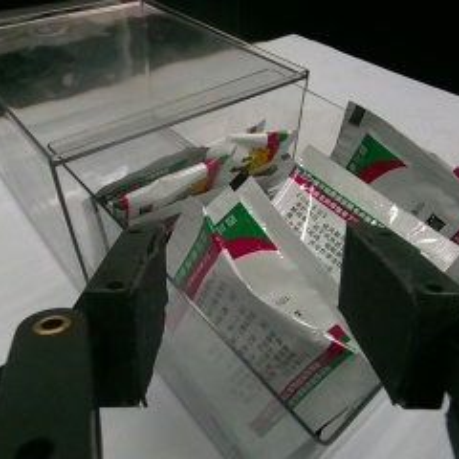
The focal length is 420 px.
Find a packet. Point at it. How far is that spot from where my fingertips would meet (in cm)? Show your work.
Where the fingertips would meet: at (249, 257), depth ≈ 11.4 cm
Packet: at (280, 333), depth ≈ 12.6 cm
Ahead = object depth − fingertip depth = 12.6 − 11.4 = 1.2 cm
Right of the fingertips ≈ 1.0 cm
Down from the fingertips ≈ 2.4 cm
Straight-line distance = √(ahead² + right² + down²) = √(1.2² + 1.0² + 2.4²) = 2.9 cm
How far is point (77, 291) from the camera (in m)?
0.258
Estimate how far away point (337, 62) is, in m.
0.537
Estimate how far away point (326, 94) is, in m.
0.470
